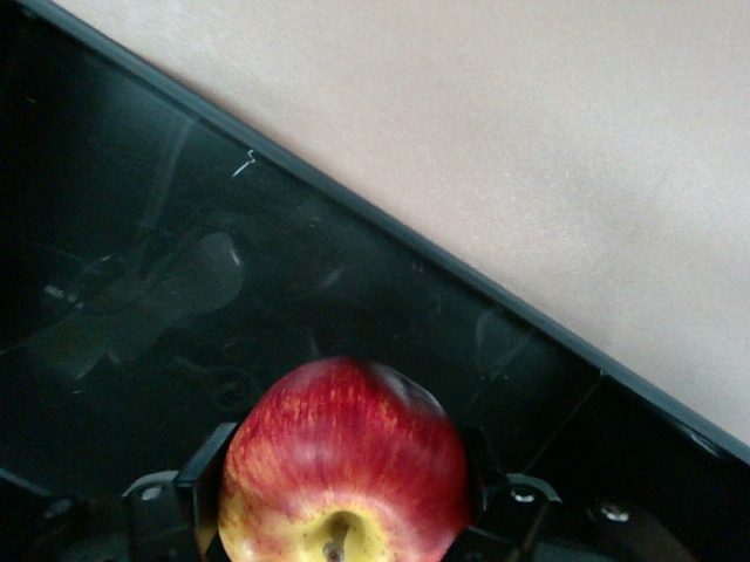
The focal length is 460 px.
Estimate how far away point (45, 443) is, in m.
0.230
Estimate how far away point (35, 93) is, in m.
0.189
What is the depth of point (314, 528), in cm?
11.5
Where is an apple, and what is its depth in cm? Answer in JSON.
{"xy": [347, 471], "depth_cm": 11.2}
